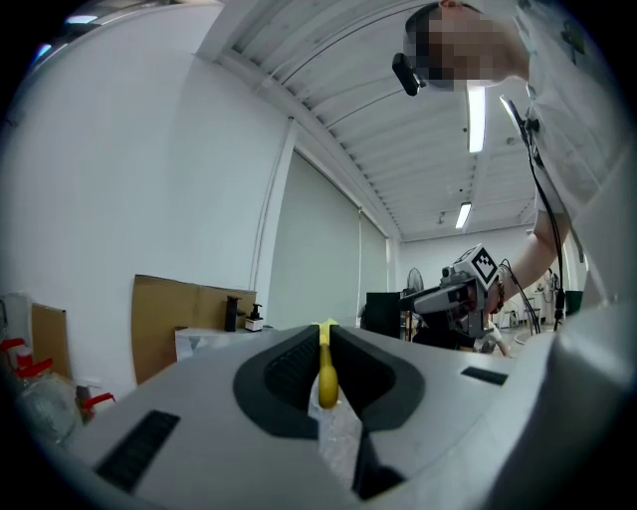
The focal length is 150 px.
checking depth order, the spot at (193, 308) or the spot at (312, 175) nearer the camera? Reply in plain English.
Comparing the spot at (193, 308) with the spot at (312, 175), the nearer to the camera is the spot at (193, 308).
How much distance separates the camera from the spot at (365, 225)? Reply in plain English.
Measured from the camera, the spot at (365, 225) is 308 cm away.
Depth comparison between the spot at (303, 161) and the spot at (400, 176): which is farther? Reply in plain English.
Measured from the camera, the farther of the spot at (303, 161) and the spot at (400, 176) is the spot at (400, 176).
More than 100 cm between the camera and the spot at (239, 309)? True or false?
false
